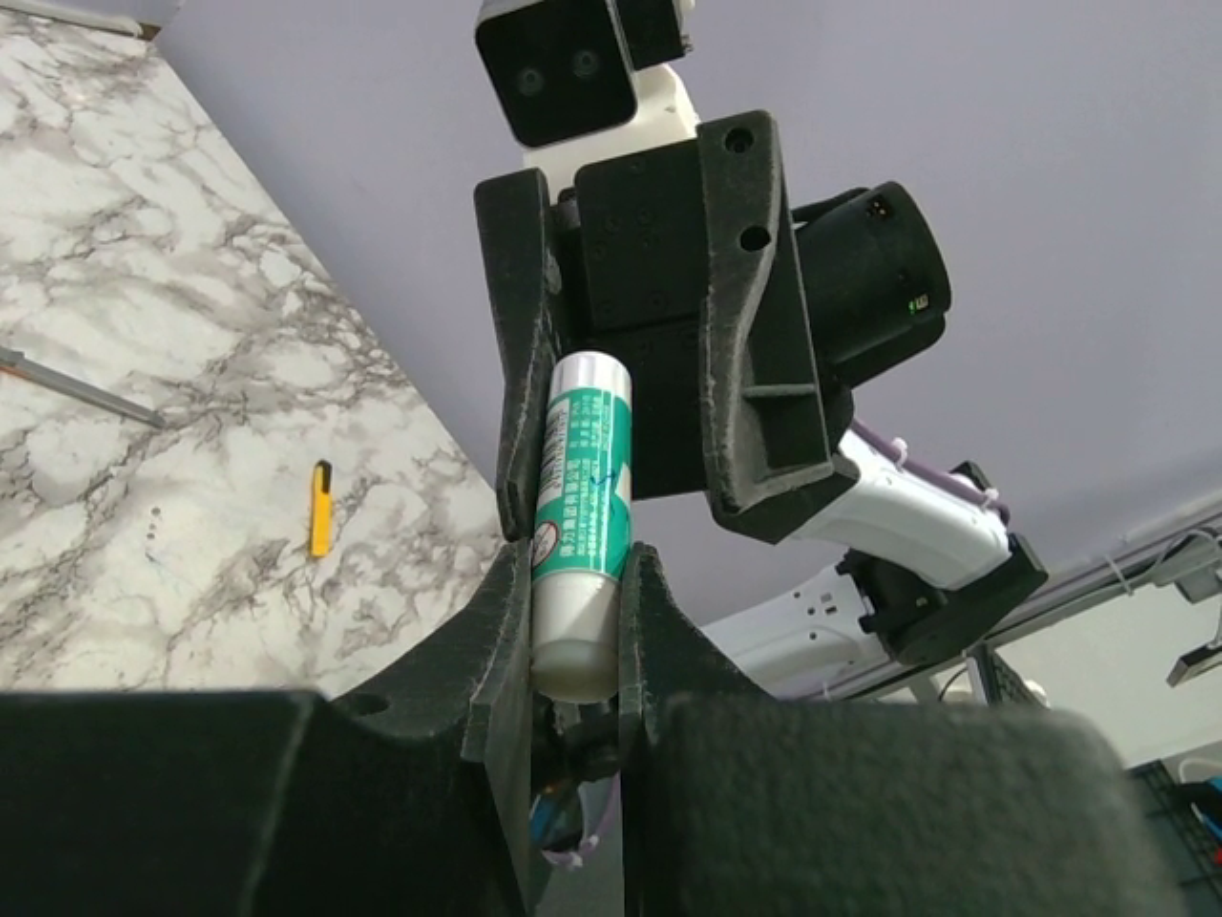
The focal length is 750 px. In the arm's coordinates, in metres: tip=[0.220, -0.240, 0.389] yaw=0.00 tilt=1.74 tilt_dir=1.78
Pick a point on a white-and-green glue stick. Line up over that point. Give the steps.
White-and-green glue stick: at (581, 478)
Where the gripper would land: (583, 562)
Error right in the picture ≈ -0.011 m
Error up in the picture ≈ 0.007 m
Picture right, in the arm's axes = (cos(yaw), sin(yaw)) = (cos(0.00), sin(0.00)) = (1.000, 0.000)
Picture up, in the arm's axes = (-sin(yaw), cos(yaw)) = (0.000, 1.000)
Move = error right × picture right + error up × picture up = -0.011 × (1.000, 0.000) + 0.007 × (0.000, 1.000) = (-0.011, 0.007) m
New position = tip + move = (0.220, -0.240) + (-0.011, 0.007) = (0.209, -0.233) m
Length of the move = √((-0.011)² + 0.007²) = 0.013 m
Already lined up (within 0.02 m)? 0.013 < 0.02, so yes
